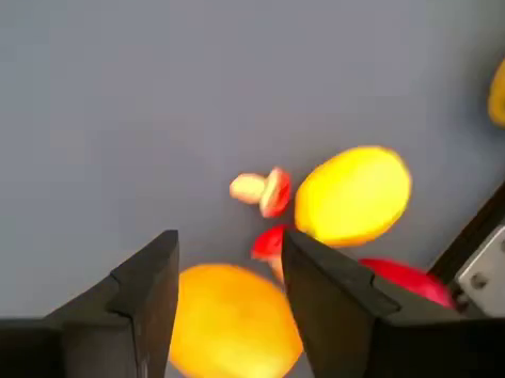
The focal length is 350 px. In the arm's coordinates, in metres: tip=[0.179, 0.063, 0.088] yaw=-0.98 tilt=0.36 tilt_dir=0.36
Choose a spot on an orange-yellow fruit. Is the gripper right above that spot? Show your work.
Orange-yellow fruit: at (230, 320)
Going straight down, the gripper lands at: (205, 214)
Gap right in the image ≈ 0.008 m
Gap up in the image ≈ -0.046 m
Image right, in the arm's axes = (cos(yaw), sin(yaw)) = (cos(-0.98), sin(-0.98)) = (0.557, -0.830)
Image up, in the arm's axes = (-sin(yaw), cos(yaw)) = (0.830, 0.557)
Move = gap right × image right + gap up × image up = 0.008 × (0.557, -0.830) + (-0.046) × (0.830, 0.557) = (-0.034, -0.032) m
Goal = tip + move = (0.179, 0.063) + (-0.034, -0.032) = (0.145, 0.031) m
Distance to move = √((-0.034)² + (-0.032)²) = 0.047 m
Lined up (within 0.02 m)? 0.047 ≥ 0.02, so no
